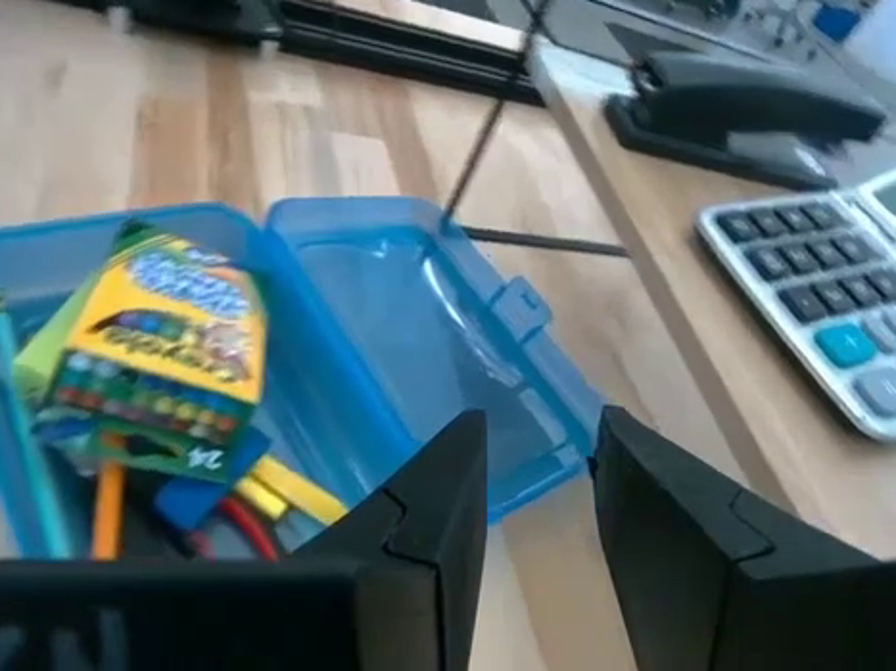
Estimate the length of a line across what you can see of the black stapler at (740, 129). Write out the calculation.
Physical span ≈ 5.6 cm
Opposite edges: (730, 172), (756, 62)
Apparent span = √((756 − 730)² + (172 − 62)²) = 113 px
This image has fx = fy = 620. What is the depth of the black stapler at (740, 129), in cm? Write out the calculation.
Distance from the camera = focal length × physical span ÷ apparent span = 620 × 5.6 ÷ 113 = 30.7 cm
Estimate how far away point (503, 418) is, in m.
0.36
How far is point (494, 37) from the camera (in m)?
0.74
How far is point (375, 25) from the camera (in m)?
0.60
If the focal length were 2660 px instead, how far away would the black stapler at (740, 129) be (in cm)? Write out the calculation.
Distance from the camera = focal length × physical span ÷ apparent span = 2660 × 5.6 ÷ 113 = 131.8 cm
